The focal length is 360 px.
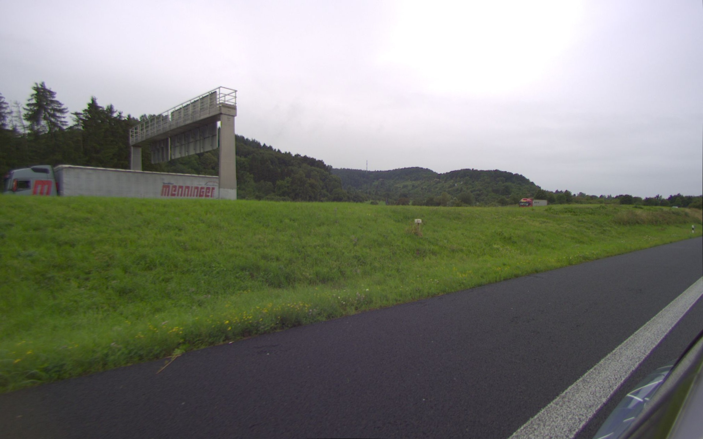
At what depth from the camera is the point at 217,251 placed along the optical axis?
8994 mm

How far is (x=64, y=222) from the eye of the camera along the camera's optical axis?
911cm

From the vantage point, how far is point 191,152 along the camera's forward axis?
2946cm

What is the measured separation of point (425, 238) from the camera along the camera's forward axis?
1449 cm

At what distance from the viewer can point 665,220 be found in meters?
46.2

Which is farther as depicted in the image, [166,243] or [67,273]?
[166,243]

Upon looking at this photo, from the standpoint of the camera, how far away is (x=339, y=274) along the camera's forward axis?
943 centimetres

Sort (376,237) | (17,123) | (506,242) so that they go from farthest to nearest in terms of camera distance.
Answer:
(17,123) > (506,242) > (376,237)

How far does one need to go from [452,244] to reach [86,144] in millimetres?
73832

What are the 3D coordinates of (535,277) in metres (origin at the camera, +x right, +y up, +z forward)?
(4.76, -1.51, 9.18)

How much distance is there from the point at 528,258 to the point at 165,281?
11473 millimetres

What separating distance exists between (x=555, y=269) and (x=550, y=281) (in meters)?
2.45

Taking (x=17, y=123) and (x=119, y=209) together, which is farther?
(x=17, y=123)

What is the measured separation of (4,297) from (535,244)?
18.9 m

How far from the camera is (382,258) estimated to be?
11.2 meters

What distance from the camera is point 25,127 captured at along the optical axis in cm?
5783

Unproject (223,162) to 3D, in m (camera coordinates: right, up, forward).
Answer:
(-7.72, 3.15, 22.79)

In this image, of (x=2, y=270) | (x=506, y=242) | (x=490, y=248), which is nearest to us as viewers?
(x=2, y=270)

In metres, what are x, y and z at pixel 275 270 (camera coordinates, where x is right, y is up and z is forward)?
(-1.72, -1.28, 8.77)

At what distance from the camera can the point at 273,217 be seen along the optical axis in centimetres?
1351

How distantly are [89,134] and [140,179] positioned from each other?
50793 millimetres

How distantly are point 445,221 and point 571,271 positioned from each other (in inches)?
363

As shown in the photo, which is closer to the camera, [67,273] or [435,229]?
[67,273]
